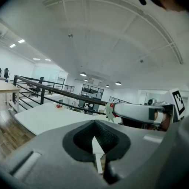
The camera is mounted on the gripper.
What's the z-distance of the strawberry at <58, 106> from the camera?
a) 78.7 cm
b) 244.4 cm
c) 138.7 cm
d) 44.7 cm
a
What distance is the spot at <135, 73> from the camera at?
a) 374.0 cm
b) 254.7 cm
a
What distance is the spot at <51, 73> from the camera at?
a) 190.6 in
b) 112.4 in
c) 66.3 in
a
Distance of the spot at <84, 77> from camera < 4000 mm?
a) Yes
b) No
b
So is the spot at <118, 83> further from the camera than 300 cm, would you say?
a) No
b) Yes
b
